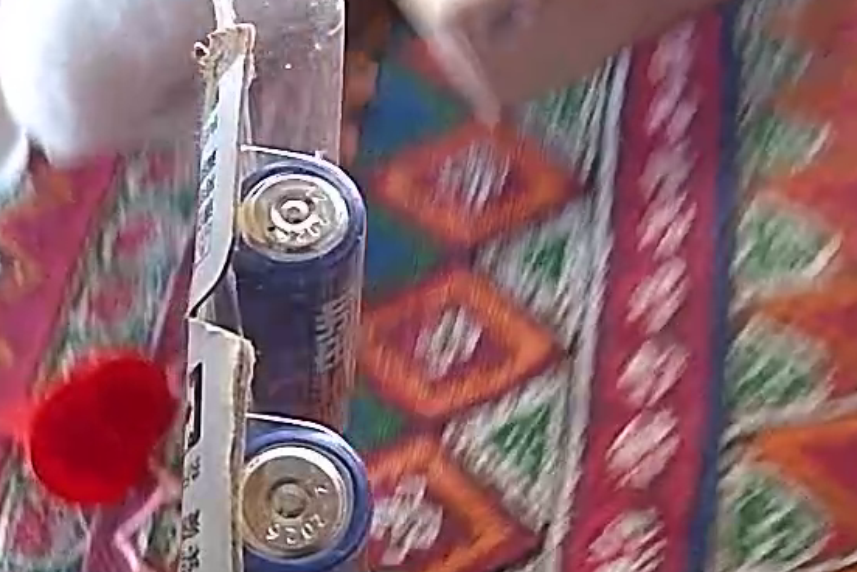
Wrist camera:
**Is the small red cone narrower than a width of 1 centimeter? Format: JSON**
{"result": false}

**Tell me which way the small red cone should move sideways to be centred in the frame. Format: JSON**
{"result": "right"}

